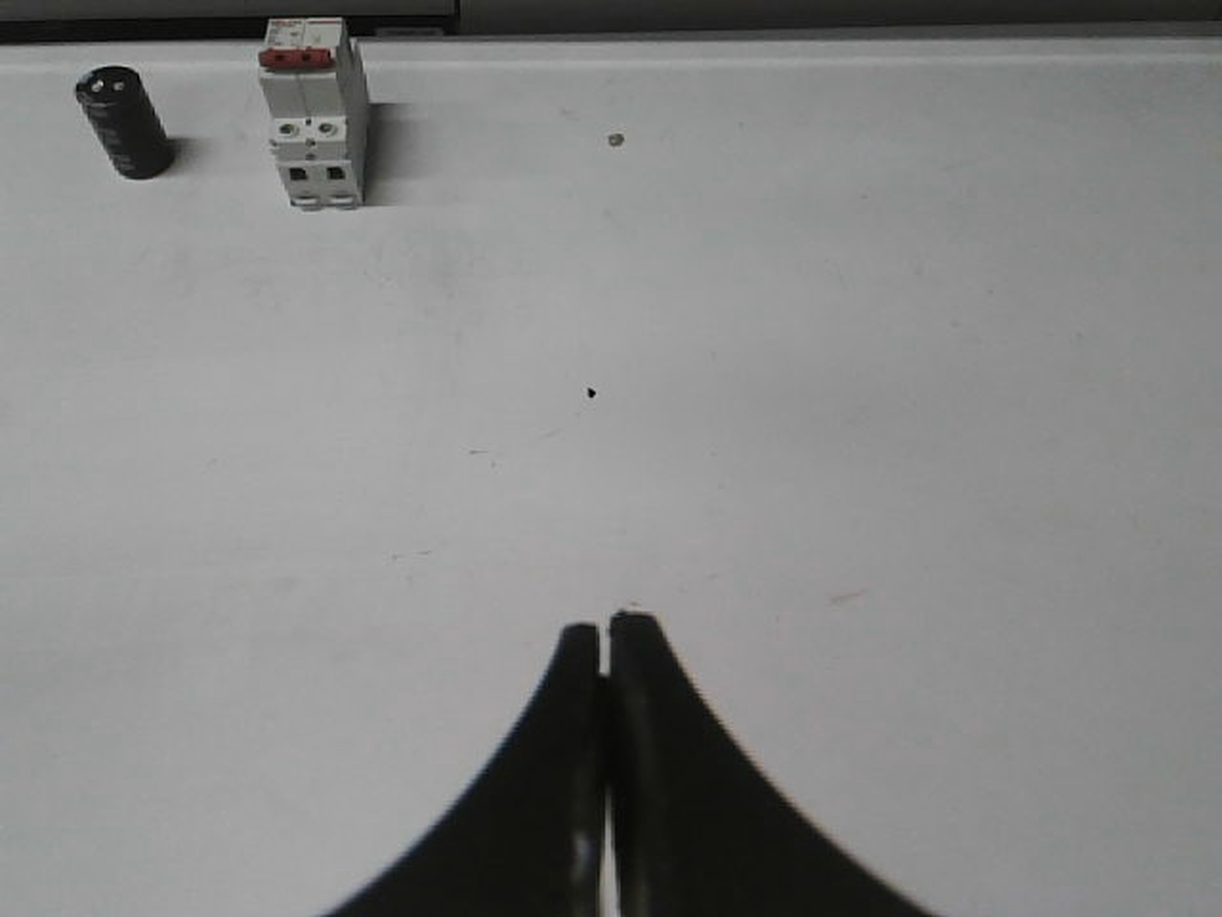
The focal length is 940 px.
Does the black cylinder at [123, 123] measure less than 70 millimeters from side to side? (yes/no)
Yes

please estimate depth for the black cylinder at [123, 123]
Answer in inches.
17.7 inches

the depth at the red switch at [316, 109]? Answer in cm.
44.0 centimeters

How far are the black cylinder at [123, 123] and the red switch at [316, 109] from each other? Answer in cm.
9.5 centimeters

